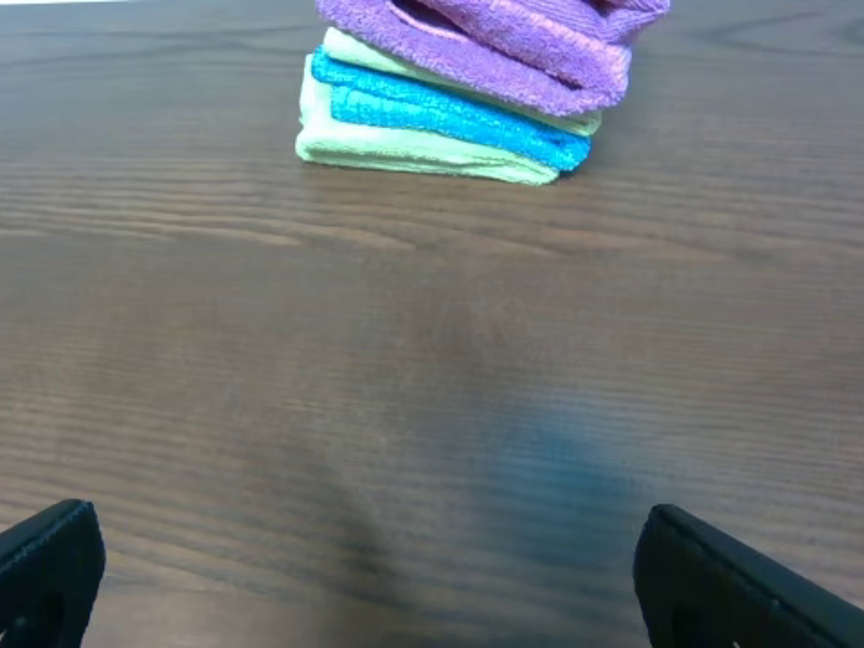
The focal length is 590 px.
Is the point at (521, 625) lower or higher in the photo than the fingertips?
The point at (521, 625) is lower in the photo.

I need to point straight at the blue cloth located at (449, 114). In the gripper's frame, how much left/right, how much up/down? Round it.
The in-plane displacement from the gripper axis to the blue cloth located at (449, 114) amounts to 5 cm to the right and 4 cm up.

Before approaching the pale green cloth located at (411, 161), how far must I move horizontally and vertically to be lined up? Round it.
Shift it 3 cm to the right and 1 cm up.

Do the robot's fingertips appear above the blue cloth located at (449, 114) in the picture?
No.

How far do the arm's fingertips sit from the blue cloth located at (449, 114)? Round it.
Close to 27 cm.

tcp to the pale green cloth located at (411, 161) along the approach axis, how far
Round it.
Still 28 cm.

